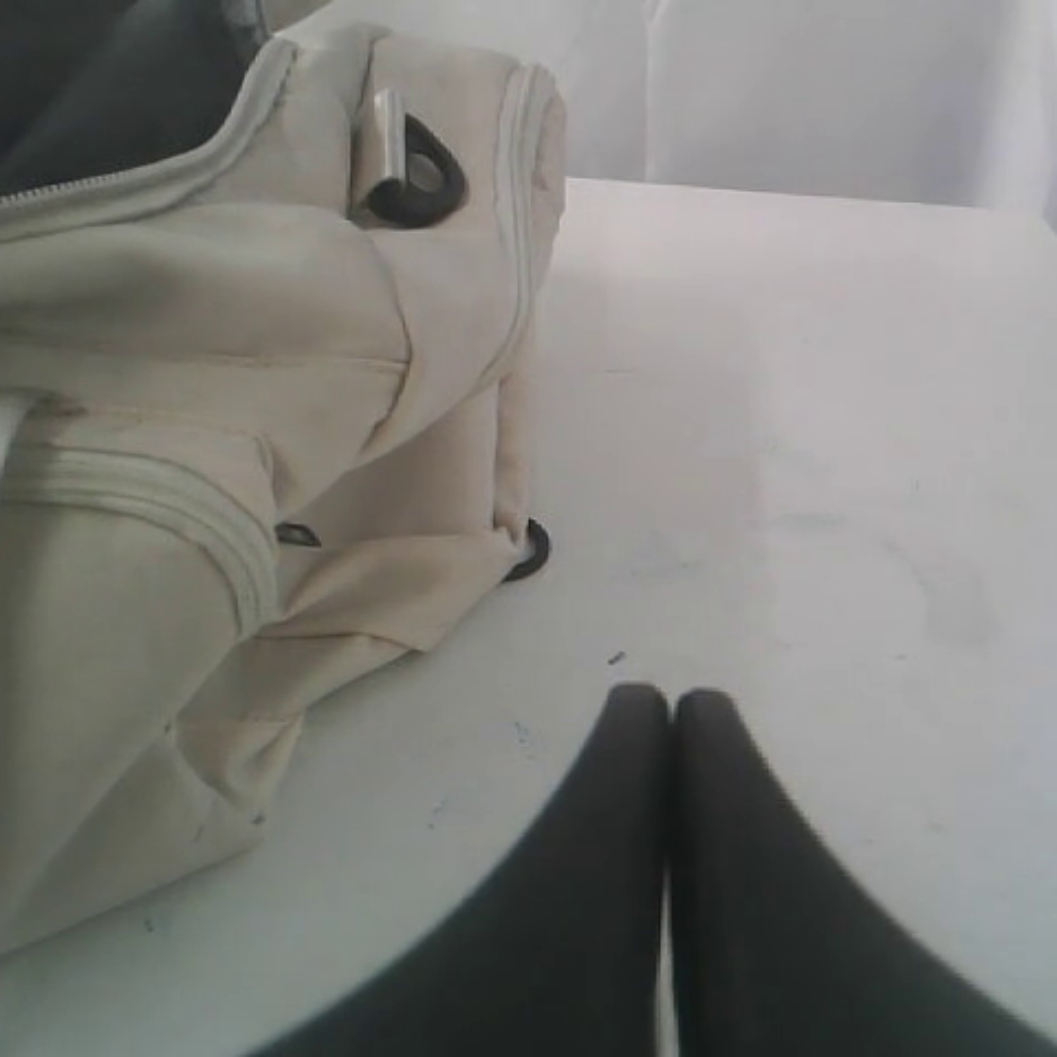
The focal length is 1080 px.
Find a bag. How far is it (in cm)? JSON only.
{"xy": [249, 401], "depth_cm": 24.0}
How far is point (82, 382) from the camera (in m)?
0.237
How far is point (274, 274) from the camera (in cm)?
23.8
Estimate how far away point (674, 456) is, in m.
0.456
